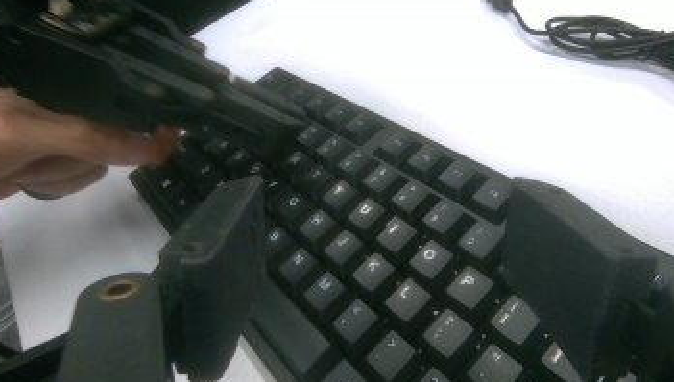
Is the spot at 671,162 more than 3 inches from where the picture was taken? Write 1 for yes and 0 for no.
1
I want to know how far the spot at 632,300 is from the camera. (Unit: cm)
6.5 centimeters
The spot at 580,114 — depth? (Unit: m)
0.222 meters
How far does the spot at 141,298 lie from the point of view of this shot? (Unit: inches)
2.6 inches
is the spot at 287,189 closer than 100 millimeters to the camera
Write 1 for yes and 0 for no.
0
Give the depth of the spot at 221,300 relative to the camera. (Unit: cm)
7.5 centimeters
